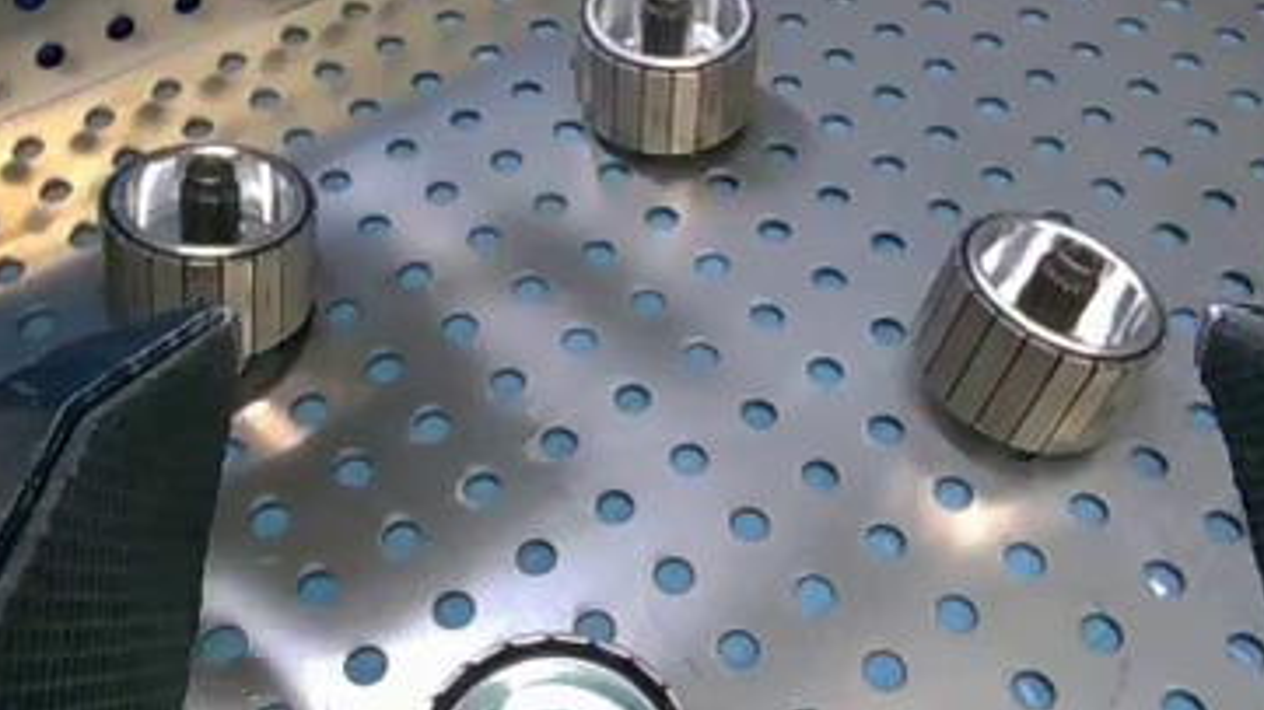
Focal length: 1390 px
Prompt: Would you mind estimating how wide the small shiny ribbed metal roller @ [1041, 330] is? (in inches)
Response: My estimate is 1.3 inches.

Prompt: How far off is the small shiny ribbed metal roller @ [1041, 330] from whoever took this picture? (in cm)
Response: Around 20.8 centimeters.

